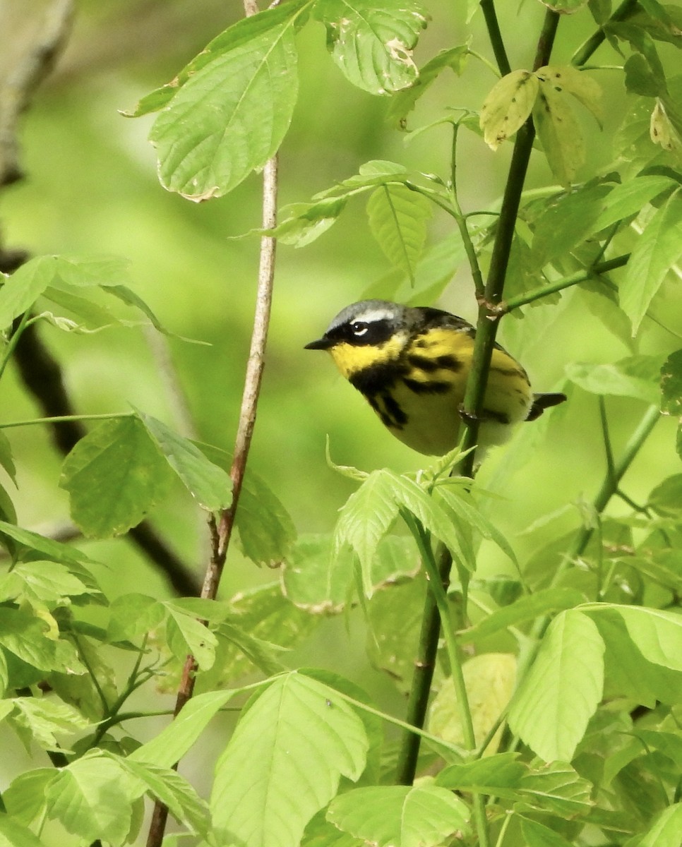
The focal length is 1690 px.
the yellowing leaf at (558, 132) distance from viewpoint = 67 cm
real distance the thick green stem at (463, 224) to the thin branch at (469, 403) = 7 cm
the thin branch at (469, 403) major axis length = 32 cm
